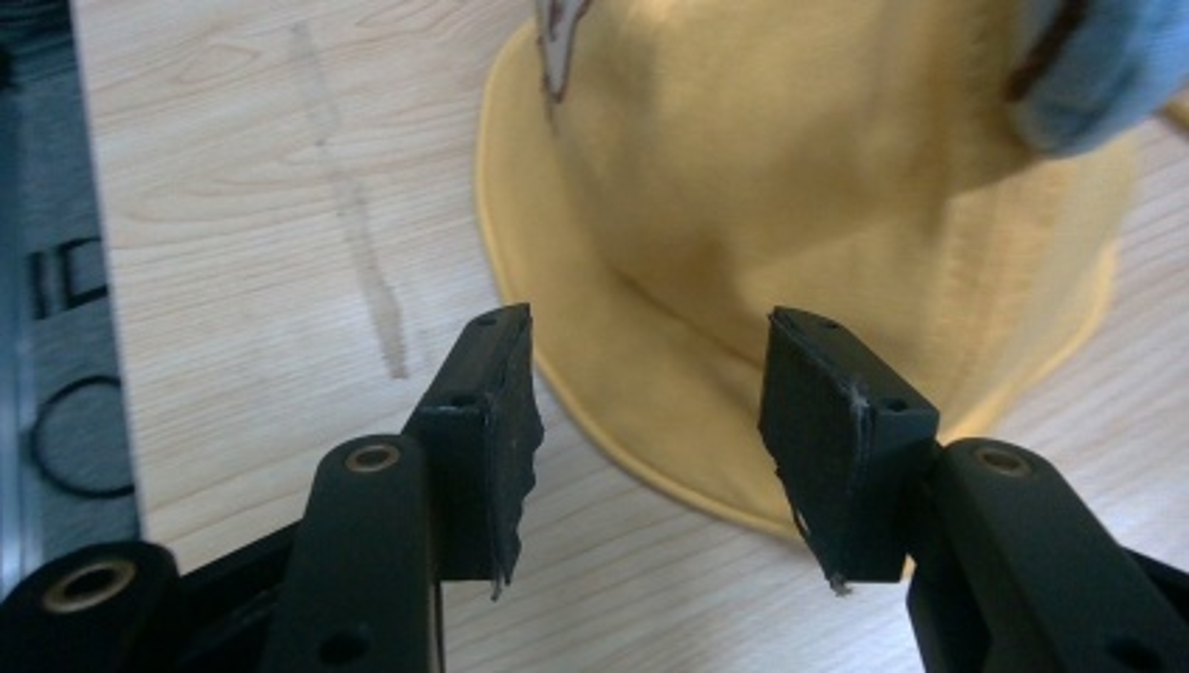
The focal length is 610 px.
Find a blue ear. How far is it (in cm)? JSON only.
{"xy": [1111, 71], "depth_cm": 5.7}
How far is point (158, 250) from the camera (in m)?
0.202
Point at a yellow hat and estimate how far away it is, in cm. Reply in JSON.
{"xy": [758, 155], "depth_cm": 10.1}
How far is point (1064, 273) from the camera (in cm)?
10.4
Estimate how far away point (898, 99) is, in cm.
8.9
